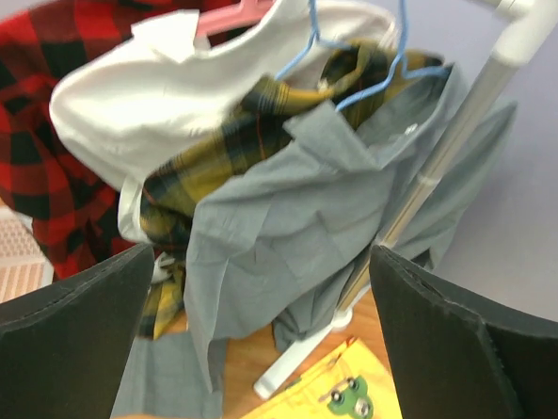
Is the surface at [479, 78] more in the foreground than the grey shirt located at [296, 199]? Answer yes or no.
Yes
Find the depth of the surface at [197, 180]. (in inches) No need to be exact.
I'd say 15 in.
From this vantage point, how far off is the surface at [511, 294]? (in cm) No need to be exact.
That's 48 cm.
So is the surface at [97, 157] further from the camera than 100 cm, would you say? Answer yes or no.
No
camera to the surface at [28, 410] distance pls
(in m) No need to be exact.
Roughly 0.08 m.
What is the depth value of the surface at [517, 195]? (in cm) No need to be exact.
Roughly 51 cm.
